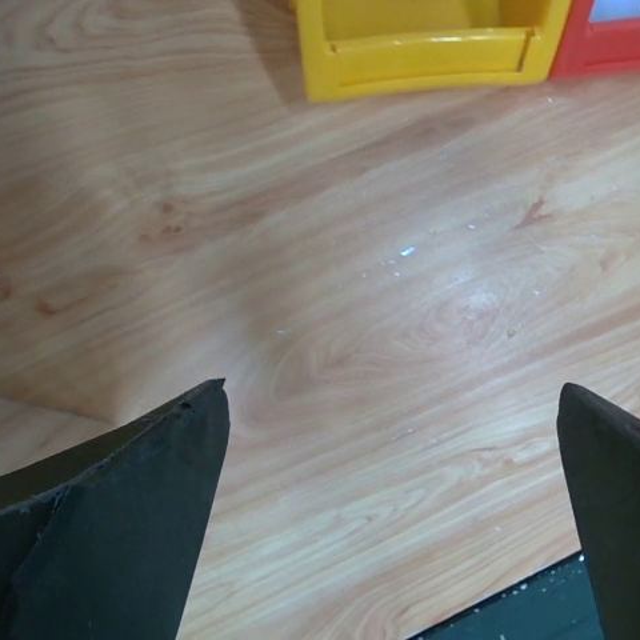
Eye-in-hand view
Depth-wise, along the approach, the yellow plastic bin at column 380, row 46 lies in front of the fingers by 17.5 centimetres.
